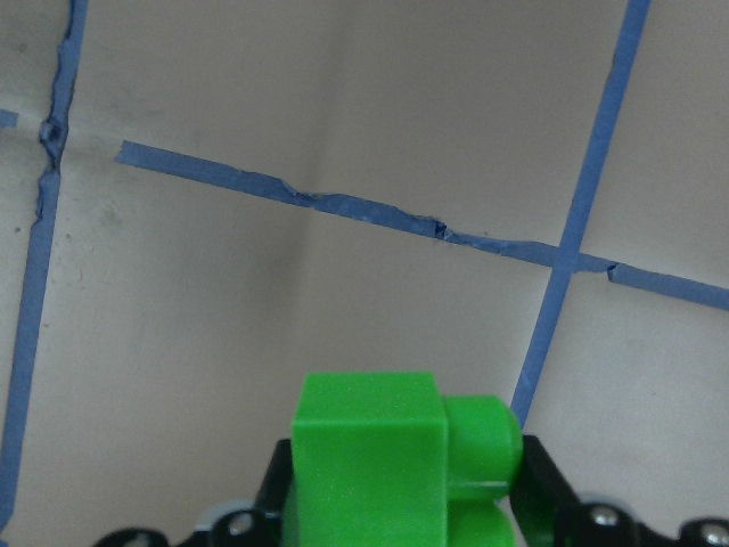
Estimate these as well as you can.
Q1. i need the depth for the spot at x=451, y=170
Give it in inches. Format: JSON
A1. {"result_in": 9.5}

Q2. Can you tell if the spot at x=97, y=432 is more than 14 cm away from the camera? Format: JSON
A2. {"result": true}

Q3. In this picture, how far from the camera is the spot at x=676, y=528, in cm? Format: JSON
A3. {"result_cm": 28.0}

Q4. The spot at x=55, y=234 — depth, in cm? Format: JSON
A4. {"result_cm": 24.2}

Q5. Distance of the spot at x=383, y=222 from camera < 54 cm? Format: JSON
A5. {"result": true}

